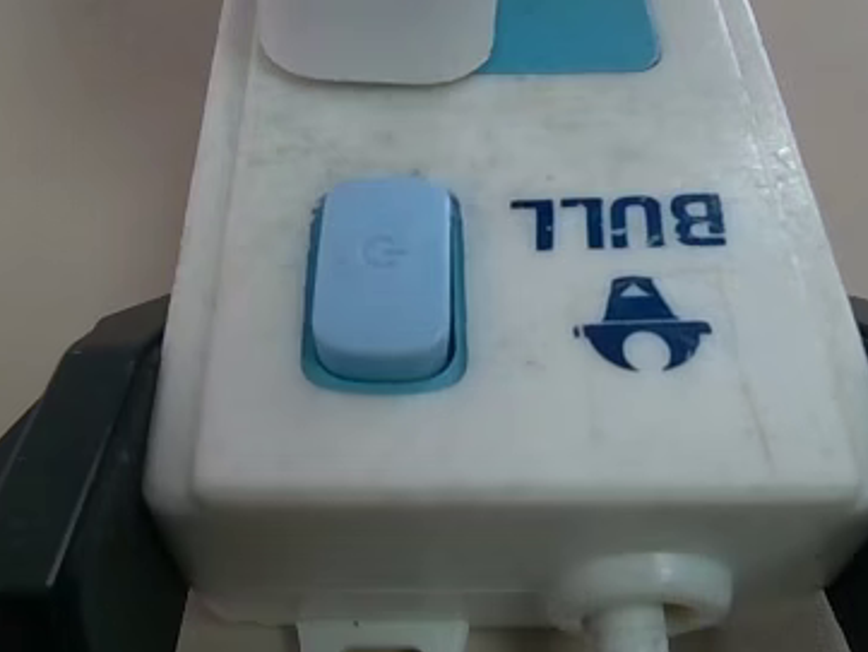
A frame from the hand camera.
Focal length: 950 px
Looking at the blue switch, how wide is it in millimetres? Roughly is fine. Answer in JSON.

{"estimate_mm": 13}

Please tell me the depth of the power strip as seen from the camera. In millimetres, please. Roughly is fine. Answer in JSON.

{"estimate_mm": 74}

i need the depth for the blue switch
In millimetres, please. Roughly is fine. Answer in JSON.

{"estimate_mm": 76}

